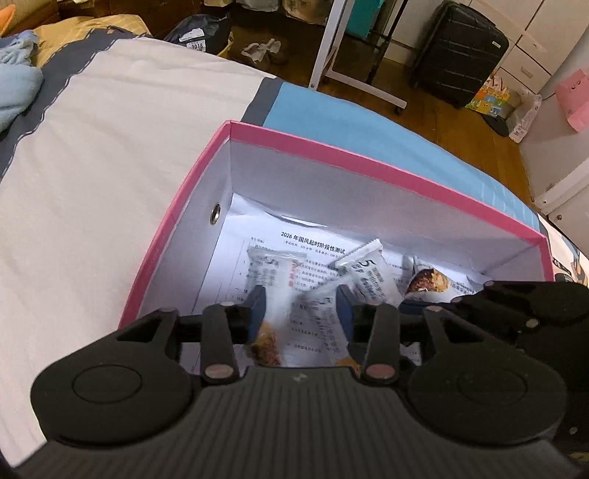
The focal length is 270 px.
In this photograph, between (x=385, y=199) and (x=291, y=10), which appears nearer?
(x=385, y=199)

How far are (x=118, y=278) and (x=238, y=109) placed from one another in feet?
0.742

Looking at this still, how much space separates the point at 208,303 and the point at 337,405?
0.173 meters

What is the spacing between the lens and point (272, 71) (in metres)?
0.989

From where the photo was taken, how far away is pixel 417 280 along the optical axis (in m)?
0.227

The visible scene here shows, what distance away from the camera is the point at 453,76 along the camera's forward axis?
104.6 centimetres

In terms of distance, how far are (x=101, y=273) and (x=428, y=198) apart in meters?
0.267

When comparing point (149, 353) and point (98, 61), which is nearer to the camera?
point (149, 353)

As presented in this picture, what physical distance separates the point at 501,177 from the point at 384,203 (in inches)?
50.98

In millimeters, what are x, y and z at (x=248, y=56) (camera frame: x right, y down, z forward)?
(-202, -694, 954)

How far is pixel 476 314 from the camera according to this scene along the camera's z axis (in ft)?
0.449

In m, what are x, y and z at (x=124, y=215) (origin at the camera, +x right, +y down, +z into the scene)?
(-0.161, -0.010, 0.218)

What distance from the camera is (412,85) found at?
1.184 m

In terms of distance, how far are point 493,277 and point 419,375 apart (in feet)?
0.831

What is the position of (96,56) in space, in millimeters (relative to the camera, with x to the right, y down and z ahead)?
(-342, -288, 300)

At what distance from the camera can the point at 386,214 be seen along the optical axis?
0.199 metres

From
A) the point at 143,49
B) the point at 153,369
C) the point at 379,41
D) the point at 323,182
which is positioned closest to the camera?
the point at 153,369

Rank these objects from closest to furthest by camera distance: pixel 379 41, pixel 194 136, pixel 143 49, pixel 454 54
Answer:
pixel 194 136 < pixel 143 49 < pixel 454 54 < pixel 379 41

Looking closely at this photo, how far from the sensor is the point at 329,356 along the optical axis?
7.90 inches

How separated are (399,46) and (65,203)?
62.05 inches

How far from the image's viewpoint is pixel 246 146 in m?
0.166

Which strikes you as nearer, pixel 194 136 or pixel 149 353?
pixel 149 353

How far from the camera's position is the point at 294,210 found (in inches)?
8.66
